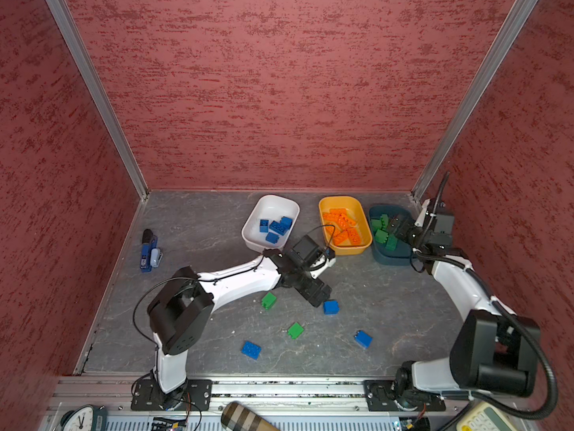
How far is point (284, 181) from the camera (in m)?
1.238
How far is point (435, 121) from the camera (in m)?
1.021
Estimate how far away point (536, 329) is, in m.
0.431
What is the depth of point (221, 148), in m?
1.095
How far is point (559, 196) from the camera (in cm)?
66.8
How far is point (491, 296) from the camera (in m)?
0.472
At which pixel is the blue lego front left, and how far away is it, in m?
(251, 349), 0.813 m
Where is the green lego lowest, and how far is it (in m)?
(296, 330), 0.859 m
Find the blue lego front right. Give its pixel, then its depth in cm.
(363, 338), 85.6 cm
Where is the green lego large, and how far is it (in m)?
(268, 299), 0.904 m
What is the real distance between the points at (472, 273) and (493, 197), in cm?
46.6
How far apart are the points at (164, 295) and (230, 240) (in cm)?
57.6
